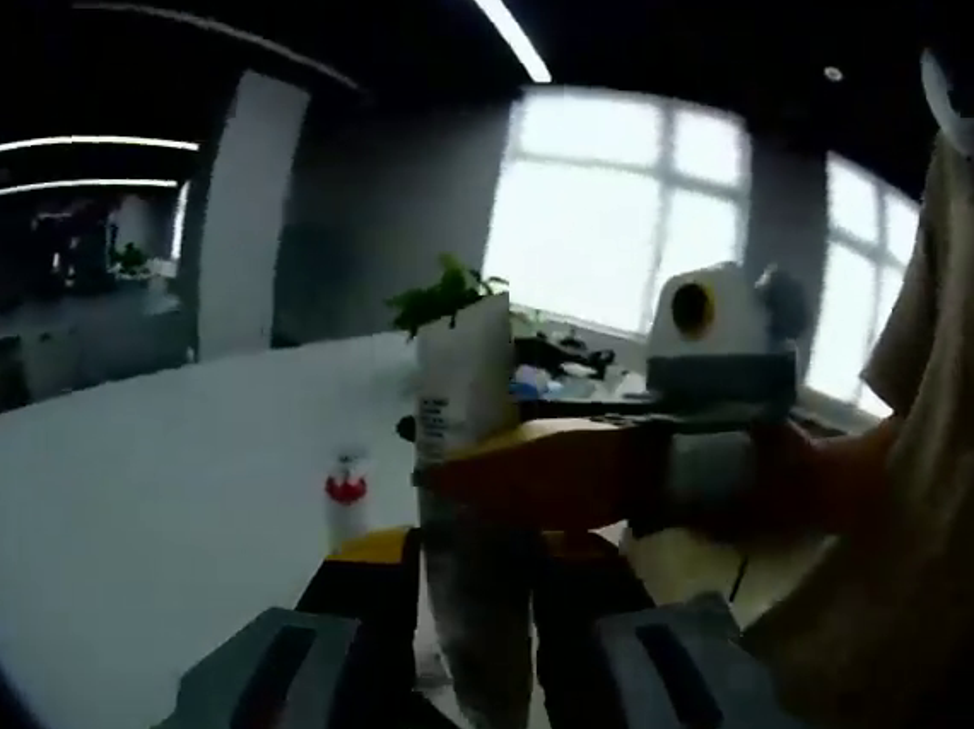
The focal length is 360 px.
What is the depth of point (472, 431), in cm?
10.9
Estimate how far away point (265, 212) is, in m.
2.29
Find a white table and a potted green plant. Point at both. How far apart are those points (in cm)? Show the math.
White table: pixel (171, 519), depth ≈ 35.2 cm
Potted green plant: pixel (443, 294), depth ≈ 105.1 cm
Difference in the image plane ≈ 56.0 cm
Depth difference = 105.1 - 35.2 = 69.9 cm
Distance = sqrt(difference in the image plane^2 + depth difference^2) = sqrt(56.0^2 + 69.9^2) = 89.6 cm
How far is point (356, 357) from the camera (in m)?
1.24
